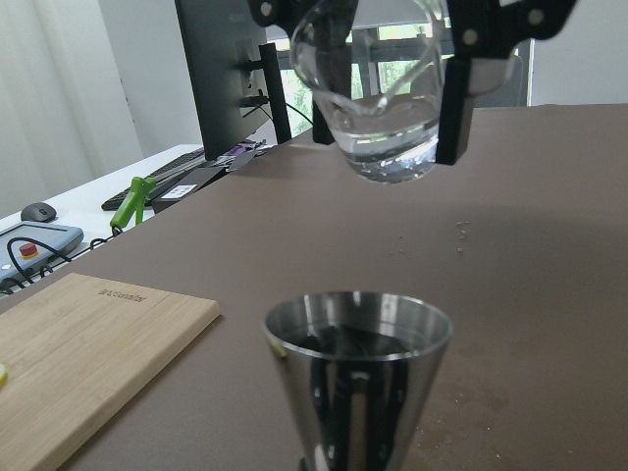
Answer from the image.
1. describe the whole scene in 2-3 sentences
A black gripper is holding a clear glass beaker with some liquid in it over a brown tabletop, near a polished metal cup. A light wooden board lies on the left. Behind it, a white desk holds a monitor, keyboard, mouse and a control pendant with a red button, with a window further back.
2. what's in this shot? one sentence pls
A black gripper holds a glass beaker of clear liquid above a brown table with a shiny metal cup and a wooden board on it.
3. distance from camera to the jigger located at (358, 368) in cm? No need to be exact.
14 centimeters
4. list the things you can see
glass beaker, metal cup, wooden board, gripper, monitor, keyboard, mouse, control pendant, green-handled tool
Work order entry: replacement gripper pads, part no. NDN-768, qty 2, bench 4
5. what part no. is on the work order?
NDN-768
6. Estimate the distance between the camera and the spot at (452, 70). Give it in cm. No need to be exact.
16 centimeters
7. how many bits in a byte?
8 bits
